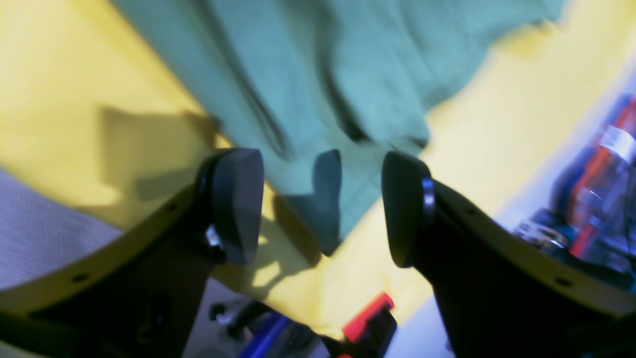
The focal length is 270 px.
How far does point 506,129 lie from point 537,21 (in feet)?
0.273

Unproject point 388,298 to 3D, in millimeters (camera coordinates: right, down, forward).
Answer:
(66, 111, 254)

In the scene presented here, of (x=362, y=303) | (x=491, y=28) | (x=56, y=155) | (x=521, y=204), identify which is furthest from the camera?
(x=521, y=204)

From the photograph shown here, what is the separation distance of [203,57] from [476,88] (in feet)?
0.598

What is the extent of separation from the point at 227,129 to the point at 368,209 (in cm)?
11.0

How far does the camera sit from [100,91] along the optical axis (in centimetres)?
10.0

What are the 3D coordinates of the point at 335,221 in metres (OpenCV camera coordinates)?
(0.011, 0.026, 0.172)

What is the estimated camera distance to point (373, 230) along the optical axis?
205 mm

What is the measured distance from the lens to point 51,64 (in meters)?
0.090

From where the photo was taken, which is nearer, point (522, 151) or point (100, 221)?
point (100, 221)

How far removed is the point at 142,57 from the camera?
0.102 metres

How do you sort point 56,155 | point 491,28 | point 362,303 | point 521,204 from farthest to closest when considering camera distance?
point 521,204, point 362,303, point 491,28, point 56,155

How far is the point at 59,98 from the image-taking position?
95 mm

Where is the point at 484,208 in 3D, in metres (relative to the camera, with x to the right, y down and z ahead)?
(0.175, 0.031, 0.285)

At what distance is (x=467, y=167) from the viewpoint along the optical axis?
23.4cm

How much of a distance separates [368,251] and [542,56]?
0.211 meters

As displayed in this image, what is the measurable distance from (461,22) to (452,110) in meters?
0.057

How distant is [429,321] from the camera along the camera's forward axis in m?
0.349

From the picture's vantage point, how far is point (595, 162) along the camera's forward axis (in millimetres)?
345

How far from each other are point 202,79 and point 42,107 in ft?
0.180

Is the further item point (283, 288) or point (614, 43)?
point (614, 43)

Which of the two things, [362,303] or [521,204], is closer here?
[362,303]

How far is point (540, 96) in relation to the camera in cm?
24.4
